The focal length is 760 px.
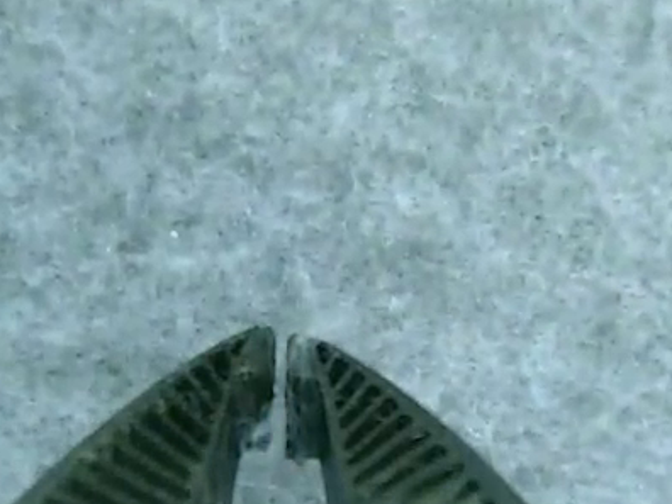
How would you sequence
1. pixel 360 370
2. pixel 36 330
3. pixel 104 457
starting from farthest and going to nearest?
pixel 36 330 > pixel 360 370 > pixel 104 457

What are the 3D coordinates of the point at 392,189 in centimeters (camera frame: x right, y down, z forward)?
(1.1, -1.2, 14.4)

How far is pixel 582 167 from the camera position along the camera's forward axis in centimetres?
14.5

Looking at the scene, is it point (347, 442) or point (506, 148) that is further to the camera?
point (506, 148)

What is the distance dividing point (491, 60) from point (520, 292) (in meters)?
0.045

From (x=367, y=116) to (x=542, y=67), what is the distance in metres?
0.035

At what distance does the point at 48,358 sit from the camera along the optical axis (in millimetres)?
140

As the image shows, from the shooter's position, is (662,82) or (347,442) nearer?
(347,442)

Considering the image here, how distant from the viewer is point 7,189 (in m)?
0.142

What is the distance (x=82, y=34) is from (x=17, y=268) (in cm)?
4.6

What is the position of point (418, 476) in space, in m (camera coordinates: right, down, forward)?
(0.010, 0.027, 0.095)

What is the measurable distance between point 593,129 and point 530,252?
0.088ft

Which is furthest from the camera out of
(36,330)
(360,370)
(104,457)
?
(36,330)

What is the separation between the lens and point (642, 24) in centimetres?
14.7

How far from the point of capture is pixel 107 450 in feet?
0.321

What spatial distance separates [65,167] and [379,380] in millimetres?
73

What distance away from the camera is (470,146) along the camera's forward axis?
5.69 inches

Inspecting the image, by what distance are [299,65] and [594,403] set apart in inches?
3.28

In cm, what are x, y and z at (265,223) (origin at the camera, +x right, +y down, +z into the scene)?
(-1.3, -0.5, 14.3)

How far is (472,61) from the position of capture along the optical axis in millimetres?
146

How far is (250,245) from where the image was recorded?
0.142 m

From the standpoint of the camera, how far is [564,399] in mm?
142
